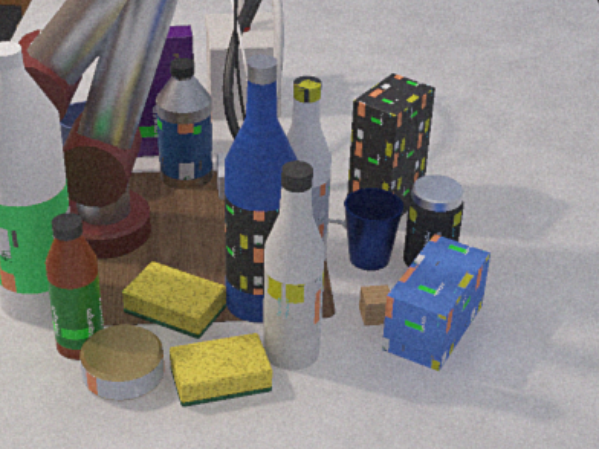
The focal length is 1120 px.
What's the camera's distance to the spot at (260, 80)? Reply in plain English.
Estimated at 1.08 m.
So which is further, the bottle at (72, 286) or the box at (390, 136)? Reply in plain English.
The box is further away.
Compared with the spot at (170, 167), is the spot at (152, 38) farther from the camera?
No
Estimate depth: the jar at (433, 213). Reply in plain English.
Roughly 1.25 m.
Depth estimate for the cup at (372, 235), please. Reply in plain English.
1.27 m from the camera.
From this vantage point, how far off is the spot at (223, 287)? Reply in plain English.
Roughly 1.23 m from the viewpoint.
